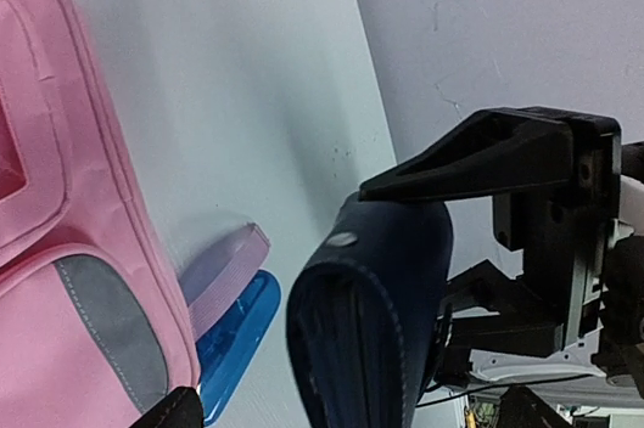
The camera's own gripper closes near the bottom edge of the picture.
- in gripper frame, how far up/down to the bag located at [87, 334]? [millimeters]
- Down by 41 mm.
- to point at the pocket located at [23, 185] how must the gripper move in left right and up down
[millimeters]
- Left by 140 mm; up by 34 mm.
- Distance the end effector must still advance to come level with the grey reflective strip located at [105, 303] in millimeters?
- 70 mm.
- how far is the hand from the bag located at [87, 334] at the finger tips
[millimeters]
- 147 mm.
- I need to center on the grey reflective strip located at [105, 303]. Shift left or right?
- Left.
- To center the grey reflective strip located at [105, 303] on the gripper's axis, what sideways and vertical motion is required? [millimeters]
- Left by 122 mm; down by 32 mm.
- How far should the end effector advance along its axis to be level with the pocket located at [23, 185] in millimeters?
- 62 mm.
